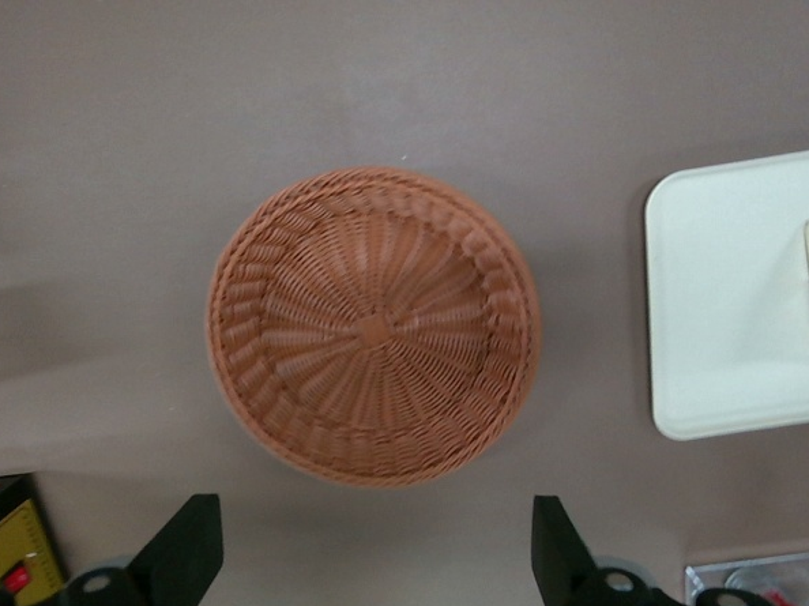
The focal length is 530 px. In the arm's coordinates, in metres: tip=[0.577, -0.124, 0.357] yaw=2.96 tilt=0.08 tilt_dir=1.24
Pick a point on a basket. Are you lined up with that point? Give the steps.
Basket: at (373, 327)
Where the gripper would land: (409, 300)
Offset right in the picture ~ -0.035 m
Offset up in the picture ~ -0.027 m
Picture right, in the arm's axes = (cos(yaw), sin(yaw)) = (cos(2.96), sin(2.96)) = (-0.984, 0.181)
Picture up, in the arm's axes = (-sin(yaw), cos(yaw)) = (-0.181, -0.984)
Move = offset right * picture right + offset up * picture up = -0.035 * (-0.984, 0.181) + (-0.027) * (-0.181, -0.984) = (0.039, 0.020) m
Target = tip + move = (0.577, -0.124) + (0.039, 0.020) = (0.616, -0.104) m
Length of the move = sqrt(0.039**2 + 0.020**2) = 0.044 m
Lined up (within 0.02 m)? 0.044 >= 0.02, so no
